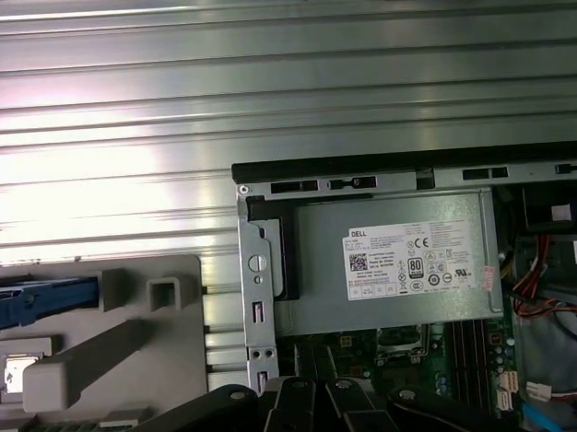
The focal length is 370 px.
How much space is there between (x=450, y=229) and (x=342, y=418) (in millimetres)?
156

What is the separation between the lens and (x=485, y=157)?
21.1cm

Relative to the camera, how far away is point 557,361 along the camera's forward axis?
0.36 metres

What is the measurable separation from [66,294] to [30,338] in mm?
115

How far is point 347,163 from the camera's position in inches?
8.21

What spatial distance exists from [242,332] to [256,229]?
20.1cm

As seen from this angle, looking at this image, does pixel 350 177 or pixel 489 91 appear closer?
pixel 350 177

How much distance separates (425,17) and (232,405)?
427 millimetres

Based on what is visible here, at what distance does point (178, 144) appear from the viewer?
37.9 cm

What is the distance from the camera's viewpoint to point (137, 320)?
14.21 inches

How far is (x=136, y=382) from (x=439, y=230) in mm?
320

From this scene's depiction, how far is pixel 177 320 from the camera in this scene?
0.36 metres

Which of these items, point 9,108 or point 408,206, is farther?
point 9,108

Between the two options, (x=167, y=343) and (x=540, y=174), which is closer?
(x=540, y=174)

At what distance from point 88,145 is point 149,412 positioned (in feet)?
0.91

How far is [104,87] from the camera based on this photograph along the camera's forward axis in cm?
38.1

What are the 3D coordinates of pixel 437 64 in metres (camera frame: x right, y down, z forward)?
(0.159, -0.162, 0.388)

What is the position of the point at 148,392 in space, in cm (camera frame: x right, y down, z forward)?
(-13.9, 17.6, 35.7)

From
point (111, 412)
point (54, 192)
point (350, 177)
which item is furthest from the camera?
point (54, 192)

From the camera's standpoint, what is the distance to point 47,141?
1.236 feet

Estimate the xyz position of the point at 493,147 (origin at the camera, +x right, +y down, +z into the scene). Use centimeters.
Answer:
(12.0, -4.0, 21.2)

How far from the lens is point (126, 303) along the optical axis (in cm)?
36.2

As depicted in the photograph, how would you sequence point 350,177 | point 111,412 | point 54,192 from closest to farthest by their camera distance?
point 350,177
point 111,412
point 54,192
